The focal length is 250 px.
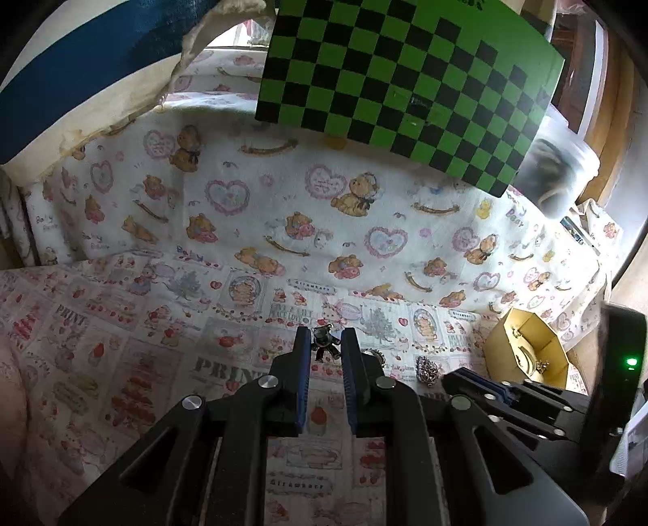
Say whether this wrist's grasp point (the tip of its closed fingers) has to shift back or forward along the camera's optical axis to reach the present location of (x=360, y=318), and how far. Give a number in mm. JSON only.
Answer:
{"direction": "forward", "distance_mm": 84}

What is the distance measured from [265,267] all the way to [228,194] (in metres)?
0.077

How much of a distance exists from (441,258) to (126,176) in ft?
0.945

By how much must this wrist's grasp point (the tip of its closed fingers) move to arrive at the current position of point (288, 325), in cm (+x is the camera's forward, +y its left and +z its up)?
(5.9, 2.6, -0.8)

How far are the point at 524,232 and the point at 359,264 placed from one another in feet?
0.554

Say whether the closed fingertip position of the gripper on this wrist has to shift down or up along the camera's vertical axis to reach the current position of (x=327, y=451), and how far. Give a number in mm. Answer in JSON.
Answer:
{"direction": "down", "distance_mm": 79}

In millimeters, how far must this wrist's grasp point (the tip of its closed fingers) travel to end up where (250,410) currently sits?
71

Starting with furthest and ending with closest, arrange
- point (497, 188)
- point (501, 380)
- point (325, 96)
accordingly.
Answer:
1. point (501, 380)
2. point (497, 188)
3. point (325, 96)

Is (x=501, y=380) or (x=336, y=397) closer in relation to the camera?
(x=336, y=397)

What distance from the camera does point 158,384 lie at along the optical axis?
12.6 cm

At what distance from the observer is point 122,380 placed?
0.118 metres

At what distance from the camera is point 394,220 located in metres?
0.185

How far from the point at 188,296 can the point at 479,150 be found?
238 millimetres

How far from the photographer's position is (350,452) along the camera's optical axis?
0.422 feet

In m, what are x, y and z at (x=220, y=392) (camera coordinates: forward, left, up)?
(0.136, 0.065, -0.078)

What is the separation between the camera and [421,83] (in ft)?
0.315

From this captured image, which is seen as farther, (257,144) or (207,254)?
(207,254)

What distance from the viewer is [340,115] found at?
0.376ft

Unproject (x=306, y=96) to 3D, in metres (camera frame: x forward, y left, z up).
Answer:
(0.107, 0.008, 0.091)

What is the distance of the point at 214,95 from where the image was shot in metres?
0.161

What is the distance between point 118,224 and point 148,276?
6.8 cm

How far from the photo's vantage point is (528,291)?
0.237 meters

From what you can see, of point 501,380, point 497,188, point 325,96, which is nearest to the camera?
point 325,96

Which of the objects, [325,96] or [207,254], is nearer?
[325,96]

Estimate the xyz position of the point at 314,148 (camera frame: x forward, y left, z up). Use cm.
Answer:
(14.8, 0.5, 7.9)

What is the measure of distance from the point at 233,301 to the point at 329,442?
13.0 cm

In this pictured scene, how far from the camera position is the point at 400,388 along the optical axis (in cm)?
7.3
